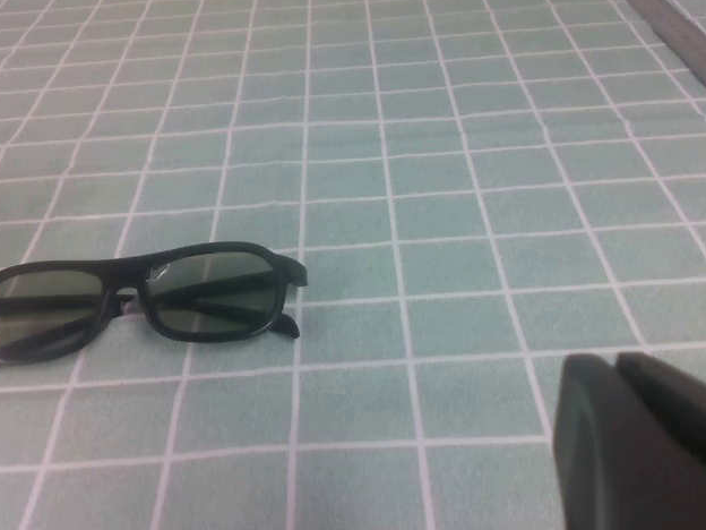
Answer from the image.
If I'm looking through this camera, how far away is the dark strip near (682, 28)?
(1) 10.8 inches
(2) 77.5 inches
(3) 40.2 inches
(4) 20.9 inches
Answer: (4)
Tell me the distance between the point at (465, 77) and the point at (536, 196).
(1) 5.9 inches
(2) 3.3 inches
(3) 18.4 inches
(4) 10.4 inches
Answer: (1)
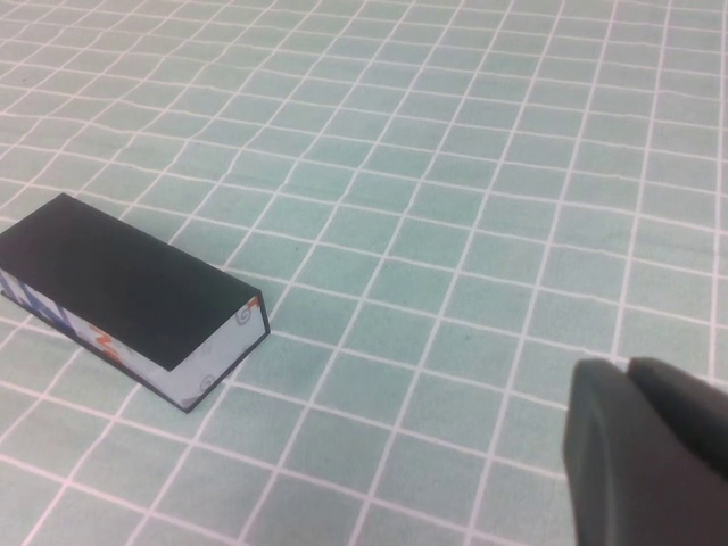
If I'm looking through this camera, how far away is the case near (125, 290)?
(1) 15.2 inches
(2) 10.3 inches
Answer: (1)
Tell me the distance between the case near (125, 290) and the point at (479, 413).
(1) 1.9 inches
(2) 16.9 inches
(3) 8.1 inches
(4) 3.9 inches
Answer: (3)
